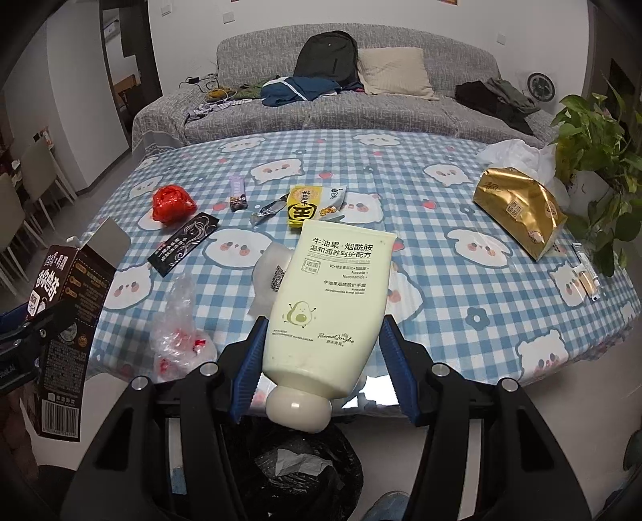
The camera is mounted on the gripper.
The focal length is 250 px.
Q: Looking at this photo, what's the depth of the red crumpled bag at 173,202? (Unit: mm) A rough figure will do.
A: 316mm, roughly.
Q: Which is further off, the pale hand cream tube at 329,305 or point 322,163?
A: point 322,163
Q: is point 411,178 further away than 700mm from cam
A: no
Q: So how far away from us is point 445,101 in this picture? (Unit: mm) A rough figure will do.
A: 1083mm from the camera.
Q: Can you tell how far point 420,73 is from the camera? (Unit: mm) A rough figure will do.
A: 1048mm or so.
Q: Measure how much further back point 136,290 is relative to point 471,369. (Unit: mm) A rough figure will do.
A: By about 68mm.
